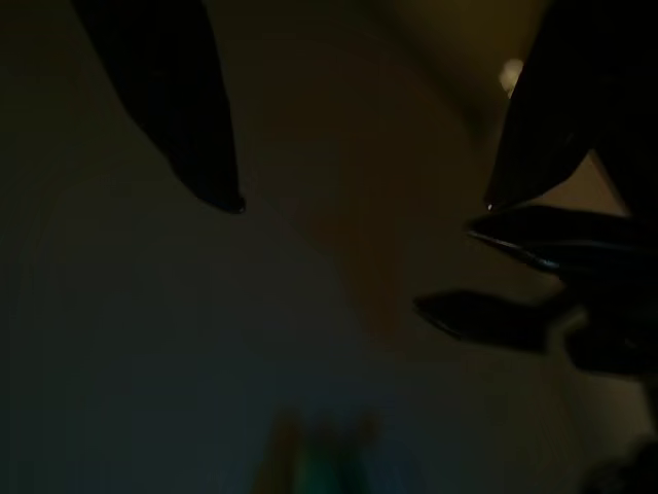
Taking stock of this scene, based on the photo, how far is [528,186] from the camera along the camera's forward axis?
9.2 cm

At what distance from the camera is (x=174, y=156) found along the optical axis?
86mm
